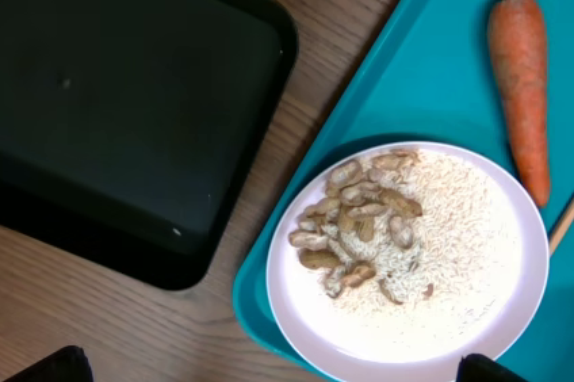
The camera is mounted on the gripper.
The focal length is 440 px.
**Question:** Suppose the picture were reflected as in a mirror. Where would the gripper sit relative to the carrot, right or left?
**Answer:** right

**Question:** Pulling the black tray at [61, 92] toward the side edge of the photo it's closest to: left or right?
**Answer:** left

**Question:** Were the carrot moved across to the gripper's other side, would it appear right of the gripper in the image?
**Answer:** no

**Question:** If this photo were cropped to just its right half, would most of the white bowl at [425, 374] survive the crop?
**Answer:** yes

